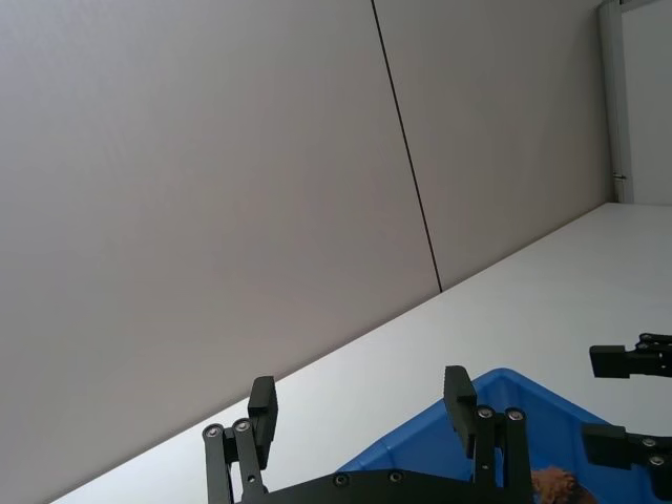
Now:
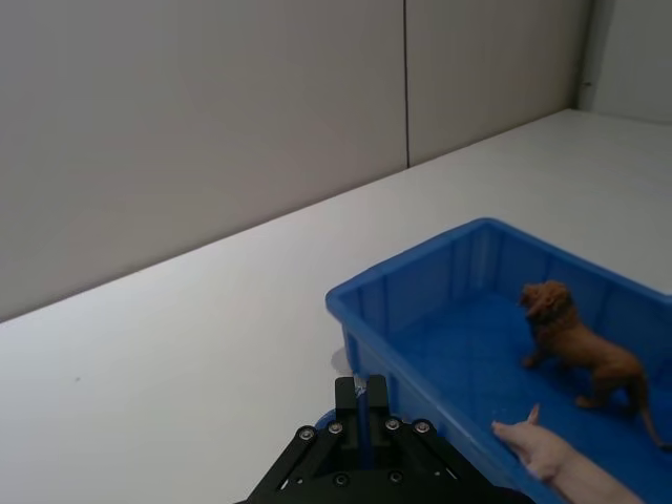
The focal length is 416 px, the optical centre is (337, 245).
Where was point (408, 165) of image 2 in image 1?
[441, 289]
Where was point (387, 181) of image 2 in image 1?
[420, 309]
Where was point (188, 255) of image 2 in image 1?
[224, 412]
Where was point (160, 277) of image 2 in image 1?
[196, 440]
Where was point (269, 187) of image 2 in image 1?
[299, 333]
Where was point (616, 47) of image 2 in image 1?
[642, 141]
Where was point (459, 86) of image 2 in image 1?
[480, 205]
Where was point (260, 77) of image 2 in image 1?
[279, 238]
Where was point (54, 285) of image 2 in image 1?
[102, 455]
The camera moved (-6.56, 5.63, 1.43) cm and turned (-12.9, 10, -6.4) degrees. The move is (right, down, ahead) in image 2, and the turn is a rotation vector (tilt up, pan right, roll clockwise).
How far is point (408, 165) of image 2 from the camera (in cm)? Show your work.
In image 1: (441, 289)
Lens distortion: small
With the camera's turn undone = (441, 289) rotated by (12.9, -10, 6.4) degrees = (366, 202)
Parallax in x = 366 - 408 = -42 px
Pixels from centre = 366 - 337 = 29 px
Depth = (focal length · move right - pixels from centre · move ahead) / parallax = (416 · (-6.56) - 29 · 1.43) / (-42) = (-2728.96 - 41.47) / (-42) = -2770.43 / (-42) = 66.0 cm
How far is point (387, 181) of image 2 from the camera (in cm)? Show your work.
In image 1: (420, 309)
Lens distortion: small
With the camera's turn undone = (420, 309) rotated by (12.9, -10, 6.4) degrees = (343, 219)
Parallax in x = 343 - 387 = -44 px
Pixels from centre = 343 - 337 = 6 px
Depth = (focal length · move right - pixels from centre · move ahead) / parallax = (416 · (-6.56) - 6 · 1.43) / (-44) = (-2728.96 - 8.58) / (-44) = -2737.54 / (-44) = 62.2 cm
